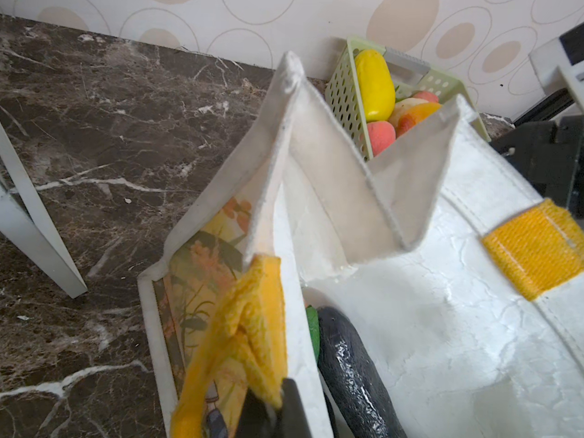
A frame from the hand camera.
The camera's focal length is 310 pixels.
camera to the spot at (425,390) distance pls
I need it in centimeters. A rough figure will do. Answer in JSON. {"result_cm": 23}
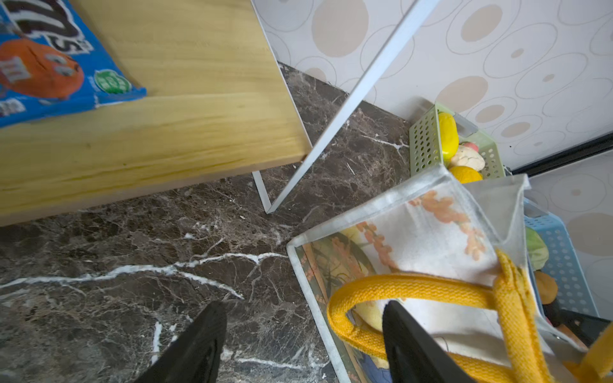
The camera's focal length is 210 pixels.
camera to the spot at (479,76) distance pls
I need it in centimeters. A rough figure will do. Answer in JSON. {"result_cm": 47}
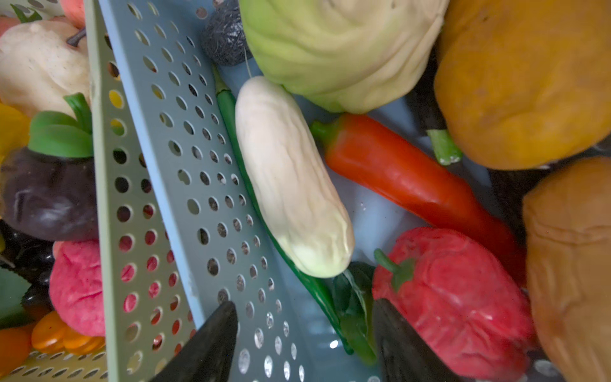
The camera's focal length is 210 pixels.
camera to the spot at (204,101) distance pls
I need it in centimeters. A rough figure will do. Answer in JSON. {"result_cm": 15}
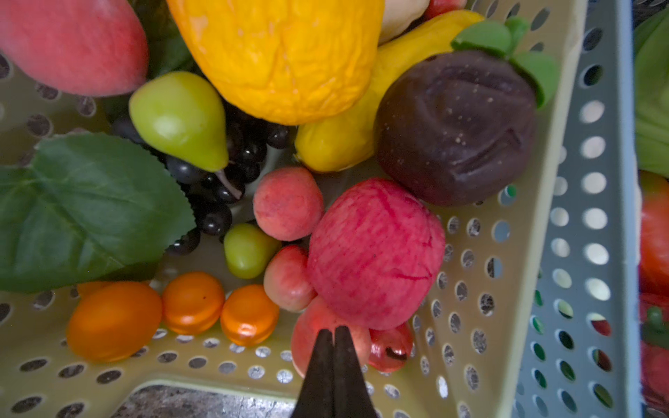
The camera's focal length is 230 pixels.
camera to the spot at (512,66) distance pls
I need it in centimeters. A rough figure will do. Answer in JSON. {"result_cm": 8}
